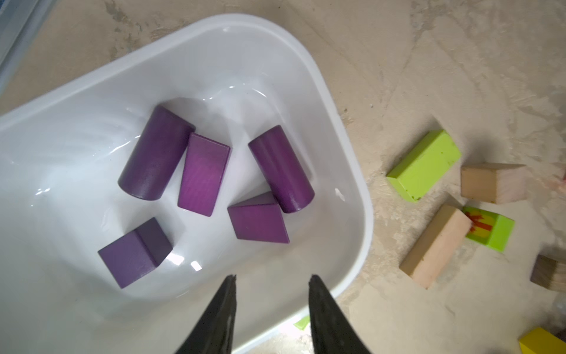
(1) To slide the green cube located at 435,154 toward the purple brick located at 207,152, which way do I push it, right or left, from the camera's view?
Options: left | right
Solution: left
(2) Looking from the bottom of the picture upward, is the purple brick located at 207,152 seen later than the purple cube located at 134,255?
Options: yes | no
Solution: yes
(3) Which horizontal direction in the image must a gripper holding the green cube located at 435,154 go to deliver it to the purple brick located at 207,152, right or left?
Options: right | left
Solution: left
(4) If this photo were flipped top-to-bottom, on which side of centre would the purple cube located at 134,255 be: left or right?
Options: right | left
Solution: left
